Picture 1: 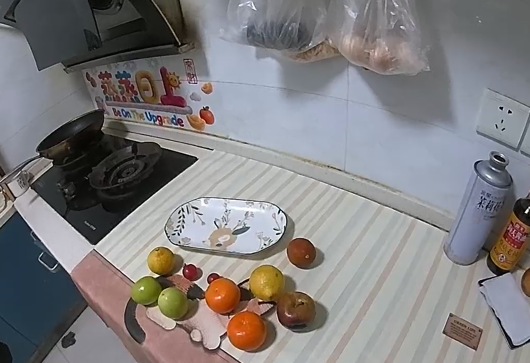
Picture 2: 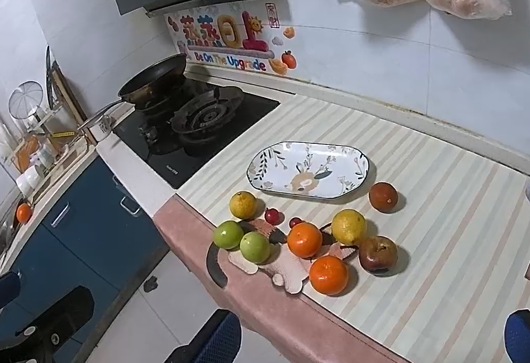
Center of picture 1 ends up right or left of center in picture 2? right
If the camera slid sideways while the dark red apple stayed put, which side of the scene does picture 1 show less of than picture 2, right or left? left
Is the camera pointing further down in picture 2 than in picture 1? yes
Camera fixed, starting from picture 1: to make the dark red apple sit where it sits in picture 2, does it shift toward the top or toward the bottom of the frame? toward the top
